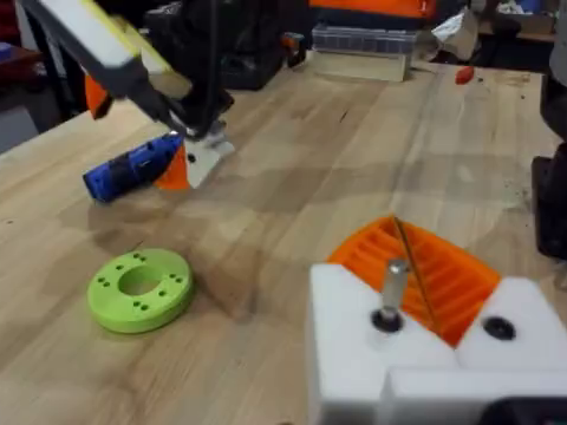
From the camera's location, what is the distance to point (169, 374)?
32.3 centimetres

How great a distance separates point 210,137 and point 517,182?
38.0 cm

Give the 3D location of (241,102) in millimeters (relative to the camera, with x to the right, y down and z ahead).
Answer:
(-74, -196, 767)

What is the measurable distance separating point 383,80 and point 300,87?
0.16 metres

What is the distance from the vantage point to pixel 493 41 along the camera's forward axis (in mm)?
1743

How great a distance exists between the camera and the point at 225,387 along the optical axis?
0.31m

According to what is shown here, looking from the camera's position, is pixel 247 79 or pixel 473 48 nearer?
pixel 247 79

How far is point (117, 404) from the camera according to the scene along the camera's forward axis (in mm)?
306

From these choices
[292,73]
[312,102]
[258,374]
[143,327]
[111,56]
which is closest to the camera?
[111,56]

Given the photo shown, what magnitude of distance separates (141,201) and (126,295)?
0.16 m

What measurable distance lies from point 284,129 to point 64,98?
218.3 cm

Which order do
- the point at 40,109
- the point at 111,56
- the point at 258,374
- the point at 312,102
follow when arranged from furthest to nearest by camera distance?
the point at 40,109, the point at 312,102, the point at 258,374, the point at 111,56

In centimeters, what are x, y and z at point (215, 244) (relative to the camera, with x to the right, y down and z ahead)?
(-7.0, 3.4, 44.7)

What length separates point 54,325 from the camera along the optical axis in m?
0.37

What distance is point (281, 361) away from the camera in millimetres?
330

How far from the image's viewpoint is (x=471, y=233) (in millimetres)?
451

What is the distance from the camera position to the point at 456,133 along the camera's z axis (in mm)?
641

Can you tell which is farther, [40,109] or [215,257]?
[40,109]

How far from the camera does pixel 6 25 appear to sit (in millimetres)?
3006

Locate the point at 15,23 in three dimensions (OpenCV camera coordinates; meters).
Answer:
(-1.872, -1.327, 3.056)

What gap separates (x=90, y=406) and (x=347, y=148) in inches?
17.62

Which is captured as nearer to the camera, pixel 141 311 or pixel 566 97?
pixel 141 311

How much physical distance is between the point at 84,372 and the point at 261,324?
139 millimetres
